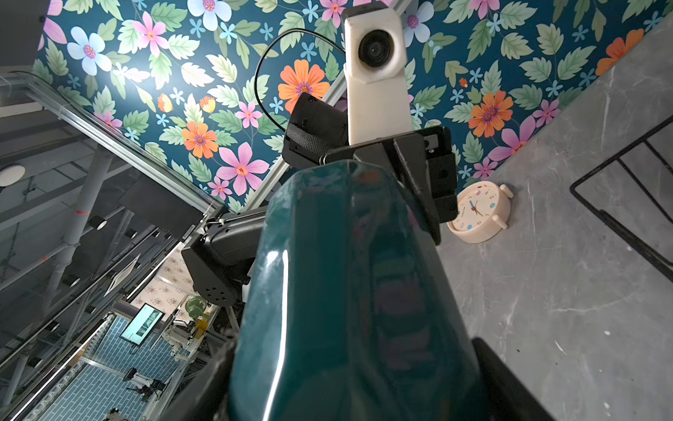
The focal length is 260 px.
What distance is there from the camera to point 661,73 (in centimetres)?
37.9

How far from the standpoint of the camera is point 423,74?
573mm

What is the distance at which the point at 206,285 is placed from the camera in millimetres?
403

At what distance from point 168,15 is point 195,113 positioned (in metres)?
0.186

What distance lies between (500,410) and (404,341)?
26 mm

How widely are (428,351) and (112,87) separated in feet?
2.811

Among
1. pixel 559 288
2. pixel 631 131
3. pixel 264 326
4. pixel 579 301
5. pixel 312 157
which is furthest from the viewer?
pixel 631 131

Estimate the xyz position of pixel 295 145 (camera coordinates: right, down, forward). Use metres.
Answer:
(-0.040, -0.063, 0.270)

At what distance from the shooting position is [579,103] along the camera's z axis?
1.589 feet

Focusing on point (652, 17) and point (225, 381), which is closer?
point (225, 381)

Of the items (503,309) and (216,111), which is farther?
(216,111)

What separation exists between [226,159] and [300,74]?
0.940 feet

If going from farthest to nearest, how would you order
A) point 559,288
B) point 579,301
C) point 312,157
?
1. point 559,288
2. point 579,301
3. point 312,157

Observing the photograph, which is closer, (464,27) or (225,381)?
(225,381)

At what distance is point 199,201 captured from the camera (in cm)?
75.1

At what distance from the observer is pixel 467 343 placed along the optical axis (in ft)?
0.223

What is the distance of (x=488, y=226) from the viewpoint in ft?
1.578

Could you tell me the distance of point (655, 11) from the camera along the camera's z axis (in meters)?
0.473

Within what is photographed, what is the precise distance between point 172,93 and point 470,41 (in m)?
0.688

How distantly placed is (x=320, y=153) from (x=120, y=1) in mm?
637

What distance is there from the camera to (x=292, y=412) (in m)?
0.055

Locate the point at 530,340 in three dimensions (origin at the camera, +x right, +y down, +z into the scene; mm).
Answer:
(263, 165, 343)

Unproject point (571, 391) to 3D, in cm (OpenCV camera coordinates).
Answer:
(26.5, 19.1, 28.3)
